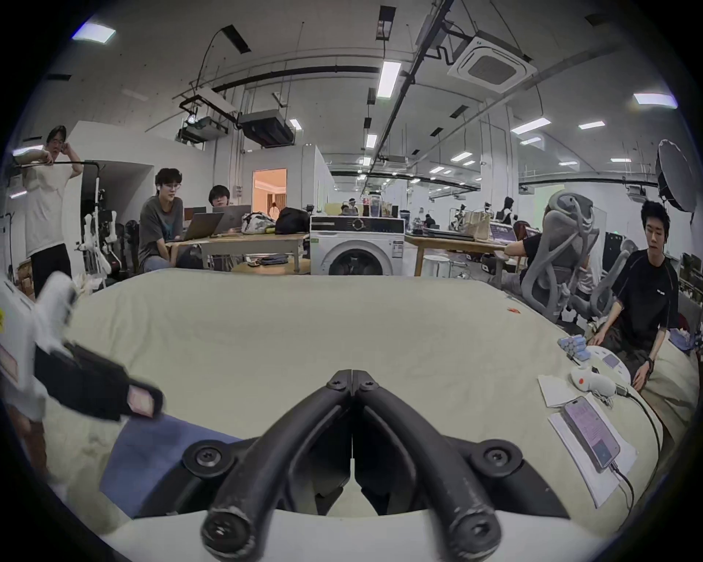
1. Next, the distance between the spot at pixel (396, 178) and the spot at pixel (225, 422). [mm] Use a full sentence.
The segment joining the spot at pixel (396, 178) and the spot at pixel (225, 422) has a length of 8463 mm.
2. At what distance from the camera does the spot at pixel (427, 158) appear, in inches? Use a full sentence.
Measured from the camera, the spot at pixel (427, 158) is 281.2 in away.
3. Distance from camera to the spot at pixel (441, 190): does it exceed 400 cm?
yes
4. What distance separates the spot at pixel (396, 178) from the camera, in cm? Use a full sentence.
The spot at pixel (396, 178) is at a depth of 731.0 cm.
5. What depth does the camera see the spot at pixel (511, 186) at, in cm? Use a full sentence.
The distance between the lens and the spot at pixel (511, 186) is 455.4 cm.
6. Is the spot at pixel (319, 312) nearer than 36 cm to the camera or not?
no
